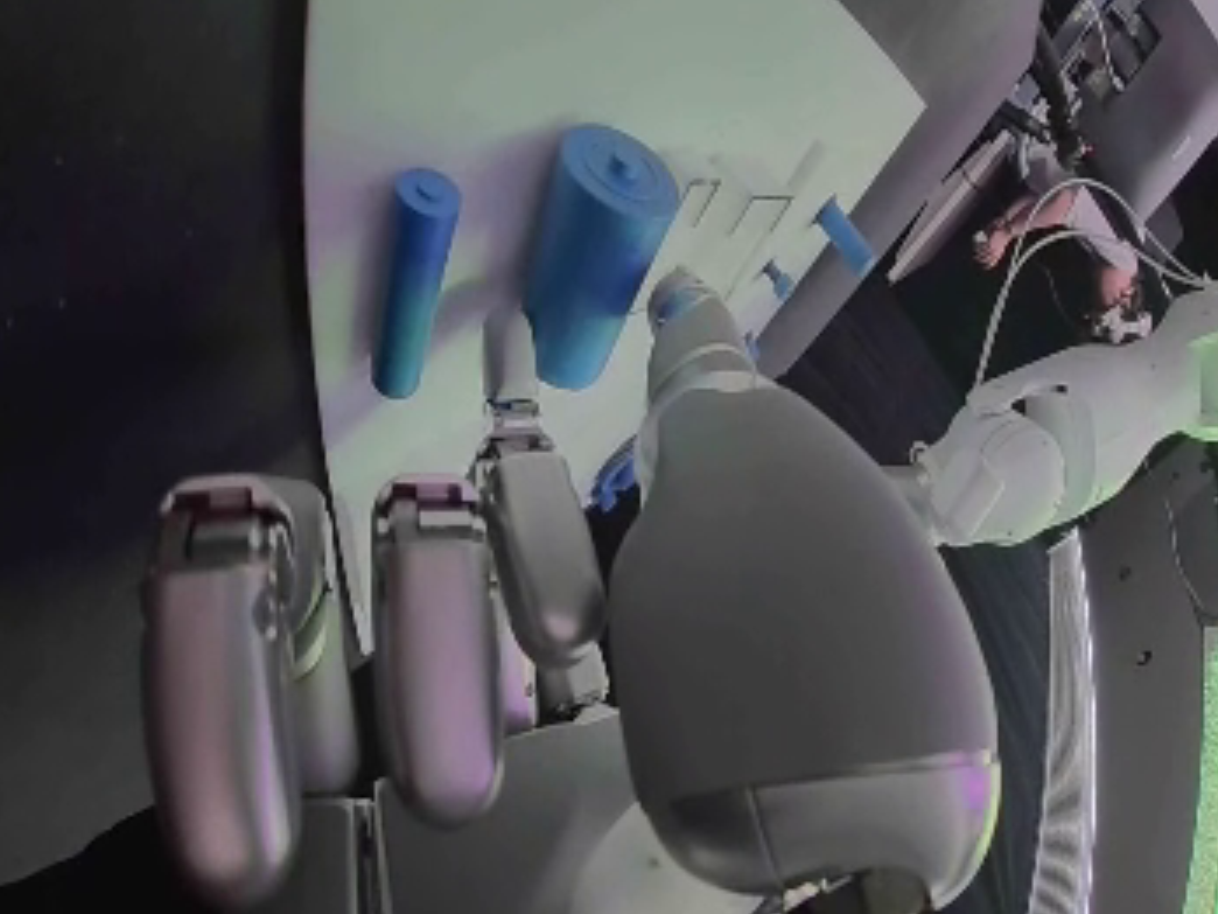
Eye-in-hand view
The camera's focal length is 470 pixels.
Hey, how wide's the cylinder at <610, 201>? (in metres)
Around 0.029 metres, I'd say.
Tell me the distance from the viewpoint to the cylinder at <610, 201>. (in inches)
It's about 4.1 inches away.
